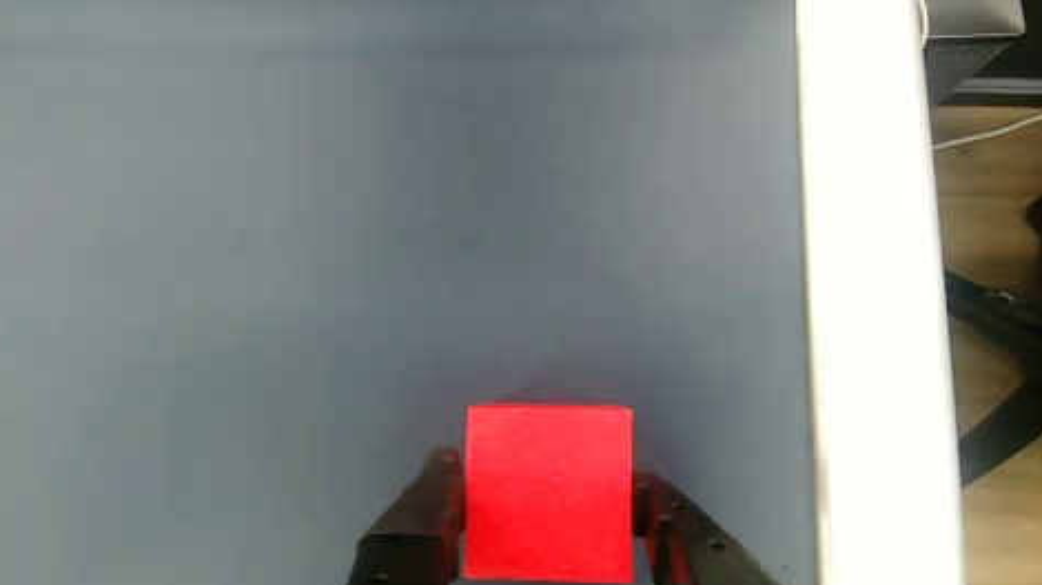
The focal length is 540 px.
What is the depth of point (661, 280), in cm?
17.1
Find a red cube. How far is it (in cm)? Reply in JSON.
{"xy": [548, 490], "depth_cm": 12.5}
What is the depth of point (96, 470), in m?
0.179
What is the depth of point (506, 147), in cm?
18.1
